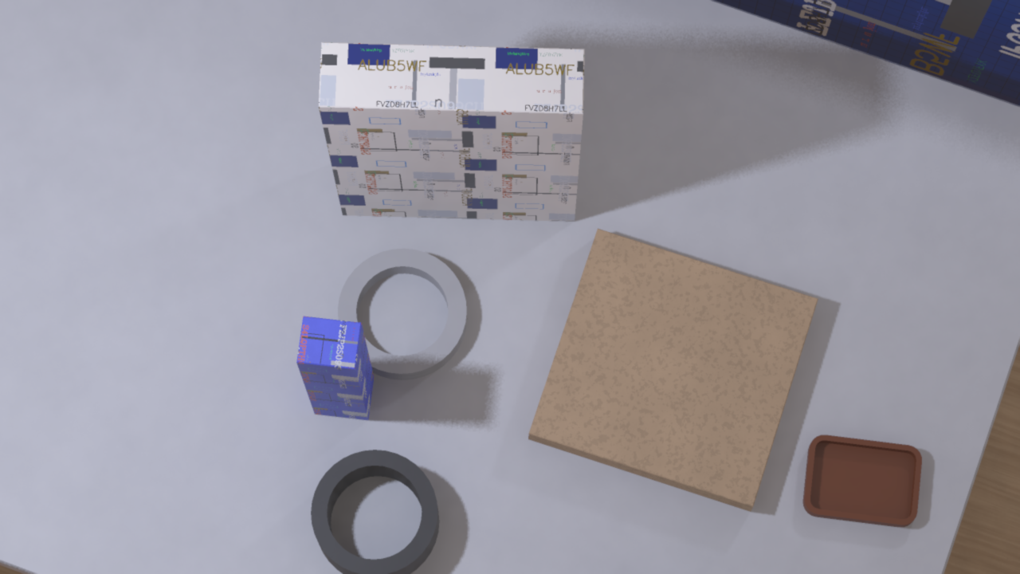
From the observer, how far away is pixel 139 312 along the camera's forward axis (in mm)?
2260

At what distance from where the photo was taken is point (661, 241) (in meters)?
2.275

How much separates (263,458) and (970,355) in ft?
1.943

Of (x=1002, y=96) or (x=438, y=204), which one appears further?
(x=1002, y=96)

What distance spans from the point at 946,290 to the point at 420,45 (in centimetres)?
53.3

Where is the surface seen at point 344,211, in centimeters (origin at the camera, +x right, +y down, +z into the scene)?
(-13.9, -6.3, 226.9)

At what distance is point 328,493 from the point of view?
2.174 meters

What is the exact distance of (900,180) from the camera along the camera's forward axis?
90.09 inches

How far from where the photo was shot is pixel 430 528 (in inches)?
85.29

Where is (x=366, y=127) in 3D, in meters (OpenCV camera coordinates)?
(-0.109, -0.120, 2.044)

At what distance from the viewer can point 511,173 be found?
2.148m

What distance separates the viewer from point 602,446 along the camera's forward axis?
7.236 feet

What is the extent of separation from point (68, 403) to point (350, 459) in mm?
248

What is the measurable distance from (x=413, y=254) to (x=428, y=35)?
0.203 m

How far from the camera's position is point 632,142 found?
229.7 cm

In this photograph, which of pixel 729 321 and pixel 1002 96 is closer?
pixel 729 321
